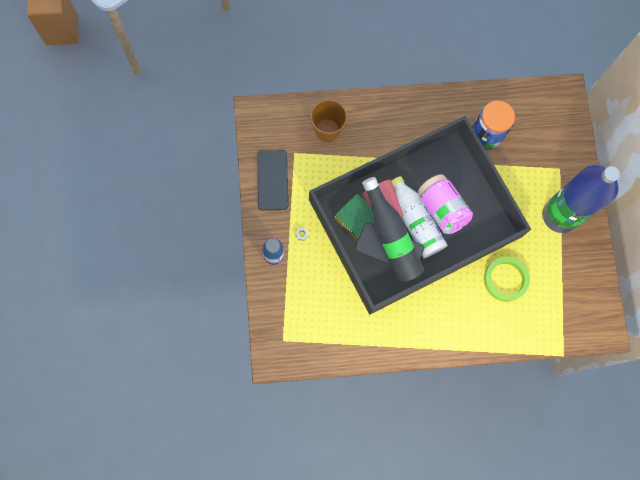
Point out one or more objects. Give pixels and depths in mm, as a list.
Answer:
- jar [445,204]: 1749 mm

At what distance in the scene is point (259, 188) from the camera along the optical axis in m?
1.876

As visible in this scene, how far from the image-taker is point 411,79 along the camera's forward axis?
2772 millimetres

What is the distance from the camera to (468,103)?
6.402 feet

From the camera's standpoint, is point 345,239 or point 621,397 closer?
point 345,239

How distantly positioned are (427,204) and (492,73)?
117.6 centimetres

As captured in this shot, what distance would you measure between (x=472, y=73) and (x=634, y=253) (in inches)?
42.34

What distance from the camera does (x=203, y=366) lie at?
8.290ft

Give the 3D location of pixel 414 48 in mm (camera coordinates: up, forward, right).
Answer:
(657, 2799, 324)

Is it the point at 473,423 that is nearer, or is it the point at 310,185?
the point at 310,185

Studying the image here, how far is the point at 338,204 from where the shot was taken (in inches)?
73.95

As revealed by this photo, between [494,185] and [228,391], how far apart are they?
1108 mm

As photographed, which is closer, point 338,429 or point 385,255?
point 385,255

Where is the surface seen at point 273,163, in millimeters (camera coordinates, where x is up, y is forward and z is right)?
(177, 1891, -108)

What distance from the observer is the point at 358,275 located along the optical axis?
1842 mm

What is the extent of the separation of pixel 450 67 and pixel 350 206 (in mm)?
1139

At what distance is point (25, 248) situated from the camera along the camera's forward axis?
8.506ft

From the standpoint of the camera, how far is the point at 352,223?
6.019 feet
